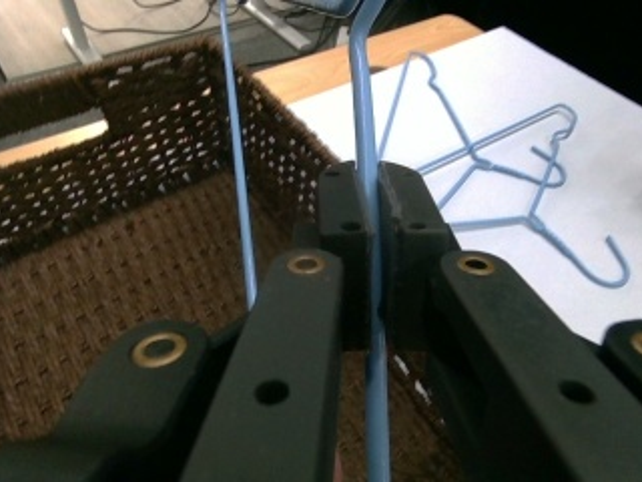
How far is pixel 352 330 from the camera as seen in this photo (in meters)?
0.094

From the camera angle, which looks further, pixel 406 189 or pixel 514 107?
pixel 514 107

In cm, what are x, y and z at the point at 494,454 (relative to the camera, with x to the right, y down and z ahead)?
(2.5, 3.0, 6.0)

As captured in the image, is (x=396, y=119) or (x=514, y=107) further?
(x=514, y=107)

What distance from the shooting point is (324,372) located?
0.056 m

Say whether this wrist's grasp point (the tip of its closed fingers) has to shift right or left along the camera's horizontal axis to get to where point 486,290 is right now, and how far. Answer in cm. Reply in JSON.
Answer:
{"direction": "right", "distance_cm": 1.8}

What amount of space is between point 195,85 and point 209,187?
88 millimetres

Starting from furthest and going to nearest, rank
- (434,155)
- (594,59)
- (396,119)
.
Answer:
(594,59)
(396,119)
(434,155)

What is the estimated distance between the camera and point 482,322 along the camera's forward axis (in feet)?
0.211

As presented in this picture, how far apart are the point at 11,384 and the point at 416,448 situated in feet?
0.833

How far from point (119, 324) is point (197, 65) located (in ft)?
0.650

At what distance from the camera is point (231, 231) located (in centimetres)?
36.3

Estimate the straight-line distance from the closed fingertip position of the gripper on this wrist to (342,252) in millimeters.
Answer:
20

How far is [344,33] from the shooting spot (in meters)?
1.925

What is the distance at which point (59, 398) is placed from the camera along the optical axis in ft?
0.893

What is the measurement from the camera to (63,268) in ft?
1.074

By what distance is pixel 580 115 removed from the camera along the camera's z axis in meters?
0.535

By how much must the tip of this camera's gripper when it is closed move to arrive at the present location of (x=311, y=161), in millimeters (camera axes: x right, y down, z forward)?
(-15, -46, 169)

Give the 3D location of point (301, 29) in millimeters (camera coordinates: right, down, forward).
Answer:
(-83, -943, 1940)

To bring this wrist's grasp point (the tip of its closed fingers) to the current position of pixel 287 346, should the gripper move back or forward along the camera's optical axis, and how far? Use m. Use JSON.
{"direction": "back", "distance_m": 0.047}

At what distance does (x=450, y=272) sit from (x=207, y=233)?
0.305 metres

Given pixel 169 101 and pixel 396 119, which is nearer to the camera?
pixel 169 101

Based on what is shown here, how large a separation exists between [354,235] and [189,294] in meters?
0.261

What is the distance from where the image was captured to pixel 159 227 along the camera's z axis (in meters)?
0.358

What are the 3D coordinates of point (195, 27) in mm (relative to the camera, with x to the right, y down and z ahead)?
(-533, -911, 1874)

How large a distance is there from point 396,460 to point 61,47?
6.255 ft

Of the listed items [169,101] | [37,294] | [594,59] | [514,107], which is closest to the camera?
[37,294]
